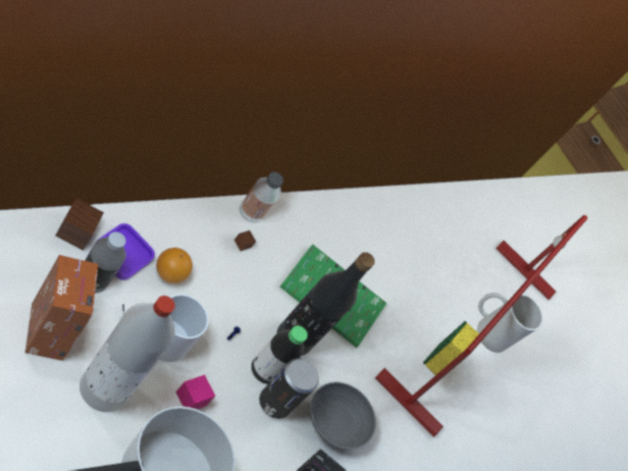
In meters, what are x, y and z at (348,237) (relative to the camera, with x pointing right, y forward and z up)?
(0.071, 2.658, -0.005)

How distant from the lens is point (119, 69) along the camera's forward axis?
248.1cm

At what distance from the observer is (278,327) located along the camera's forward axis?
246.4 cm

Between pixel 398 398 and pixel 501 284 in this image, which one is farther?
pixel 501 284

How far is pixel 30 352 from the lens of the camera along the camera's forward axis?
220.4 cm

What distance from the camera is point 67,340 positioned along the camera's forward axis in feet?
7.114

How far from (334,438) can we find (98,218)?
586mm

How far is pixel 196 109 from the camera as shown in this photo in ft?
8.867

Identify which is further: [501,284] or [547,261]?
[501,284]

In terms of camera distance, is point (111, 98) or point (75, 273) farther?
point (111, 98)

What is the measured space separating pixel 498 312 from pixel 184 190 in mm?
904

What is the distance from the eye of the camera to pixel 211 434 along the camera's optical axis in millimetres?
2210

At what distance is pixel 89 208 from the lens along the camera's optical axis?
234.7 cm

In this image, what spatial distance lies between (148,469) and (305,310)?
0.404m

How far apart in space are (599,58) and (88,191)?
1243 mm

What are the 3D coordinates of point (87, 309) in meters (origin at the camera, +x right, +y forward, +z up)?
(-0.365, 2.102, -0.120)

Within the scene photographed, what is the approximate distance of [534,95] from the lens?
316.4 centimetres
